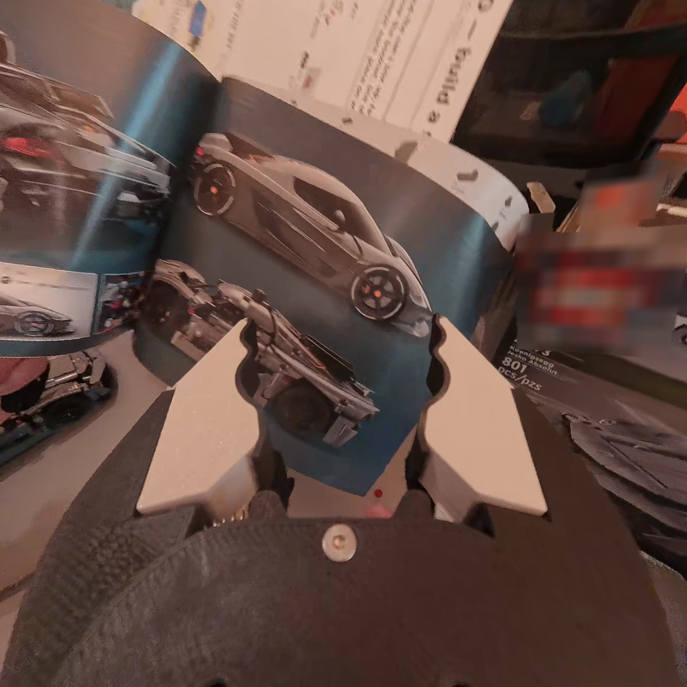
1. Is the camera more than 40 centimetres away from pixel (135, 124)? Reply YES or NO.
NO
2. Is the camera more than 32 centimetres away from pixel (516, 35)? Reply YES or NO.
YES
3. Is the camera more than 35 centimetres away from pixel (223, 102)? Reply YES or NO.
NO
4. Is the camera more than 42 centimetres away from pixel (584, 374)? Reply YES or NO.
NO
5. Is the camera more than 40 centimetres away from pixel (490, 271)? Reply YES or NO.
NO
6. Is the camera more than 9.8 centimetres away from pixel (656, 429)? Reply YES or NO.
YES
